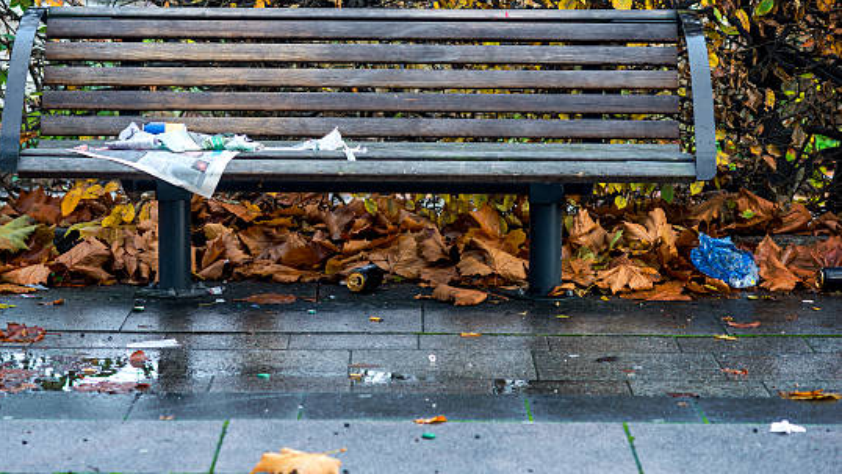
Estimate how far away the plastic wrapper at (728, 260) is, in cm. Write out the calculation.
Opposite edges: (690, 250), (759, 281)
Real size: about 29.6 cm
Size in pixels = sqrt((759 - 690)^2 + (281 - 250)^2) = 76 px
Focal length: about 2350 px
Distance from the camera = focal length * real size / size in pixels = 2350 * 29.6 / 76 = 915.3 cm
